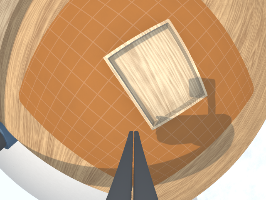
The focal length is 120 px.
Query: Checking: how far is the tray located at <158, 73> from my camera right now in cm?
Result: About 16.2 cm
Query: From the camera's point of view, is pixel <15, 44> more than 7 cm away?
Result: Yes
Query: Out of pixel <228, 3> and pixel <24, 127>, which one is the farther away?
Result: Pixel <24, 127>
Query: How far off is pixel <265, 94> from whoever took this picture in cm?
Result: About 17.6 cm
